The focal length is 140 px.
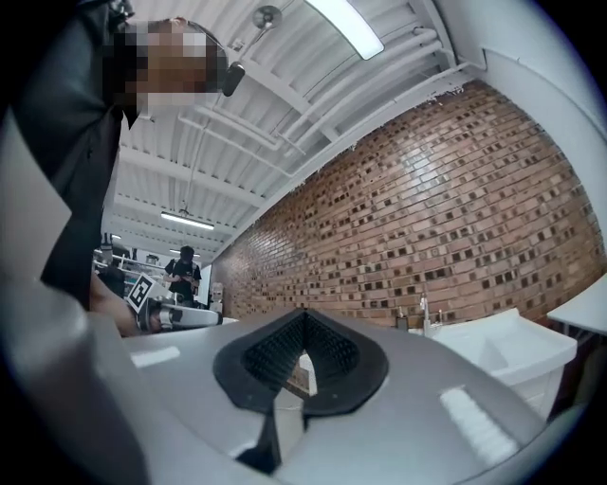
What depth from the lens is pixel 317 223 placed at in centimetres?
141.6

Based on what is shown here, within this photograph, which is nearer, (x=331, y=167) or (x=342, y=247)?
(x=342, y=247)

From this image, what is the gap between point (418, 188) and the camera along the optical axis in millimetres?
778

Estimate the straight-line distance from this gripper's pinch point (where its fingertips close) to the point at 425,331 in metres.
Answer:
0.856

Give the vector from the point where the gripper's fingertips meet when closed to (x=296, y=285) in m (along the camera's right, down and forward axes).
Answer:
(-0.097, 0.423, 1.322)

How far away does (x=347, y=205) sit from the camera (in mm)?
1189

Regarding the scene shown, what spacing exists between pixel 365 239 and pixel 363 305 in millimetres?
469

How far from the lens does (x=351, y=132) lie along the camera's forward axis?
119.2cm

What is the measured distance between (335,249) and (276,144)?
131.8 cm

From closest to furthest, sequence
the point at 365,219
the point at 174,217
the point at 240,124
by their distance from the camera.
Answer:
the point at 365,219 → the point at 240,124 → the point at 174,217

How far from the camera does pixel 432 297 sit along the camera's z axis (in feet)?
1.984

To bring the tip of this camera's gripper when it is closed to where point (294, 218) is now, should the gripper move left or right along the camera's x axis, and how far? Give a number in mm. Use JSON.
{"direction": "left", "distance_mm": 139}

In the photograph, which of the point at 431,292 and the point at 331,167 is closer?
the point at 431,292

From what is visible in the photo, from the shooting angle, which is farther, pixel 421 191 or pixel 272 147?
pixel 272 147

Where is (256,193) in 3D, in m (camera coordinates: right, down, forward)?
(-0.972, -0.887, 2.647)

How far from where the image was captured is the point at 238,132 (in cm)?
145.8

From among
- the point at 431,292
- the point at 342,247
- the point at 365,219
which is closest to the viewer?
the point at 431,292

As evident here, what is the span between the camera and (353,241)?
1.076 metres

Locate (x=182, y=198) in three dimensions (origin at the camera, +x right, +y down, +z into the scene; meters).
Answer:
(-2.662, -0.877, 2.465)

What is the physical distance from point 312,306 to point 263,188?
86.67 inches

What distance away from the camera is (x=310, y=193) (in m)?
1.610

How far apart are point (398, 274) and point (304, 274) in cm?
84.0

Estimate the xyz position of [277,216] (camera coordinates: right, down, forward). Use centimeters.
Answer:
(-42.5, -33.3, 206.1)

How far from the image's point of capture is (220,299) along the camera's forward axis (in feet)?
10.271

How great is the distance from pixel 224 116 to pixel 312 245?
5.477 feet

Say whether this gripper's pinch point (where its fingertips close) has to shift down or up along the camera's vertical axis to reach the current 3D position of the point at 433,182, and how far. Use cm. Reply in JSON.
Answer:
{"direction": "up", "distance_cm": 41.7}

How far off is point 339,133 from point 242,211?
2577 mm
